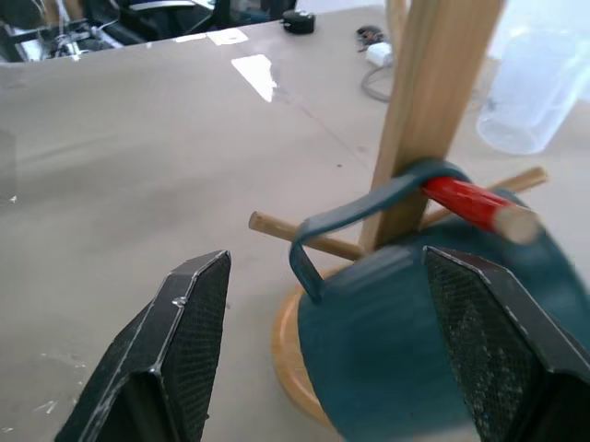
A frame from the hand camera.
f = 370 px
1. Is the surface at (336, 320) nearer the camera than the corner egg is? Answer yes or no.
No corner egg in view, so I can't say.
2. Determine the distance from the surface at (312, 125) to the surface at (488, 113). A rough figure will do. Answer in a sentence.
The surface at (312, 125) and the surface at (488, 113) are 21 cm apart.
3. Guess how far the surface at (203, 369) is from the lens. A rough figure will do. Answer in a sentence.
The range from the camera to the surface at (203, 369) is 8 cm.
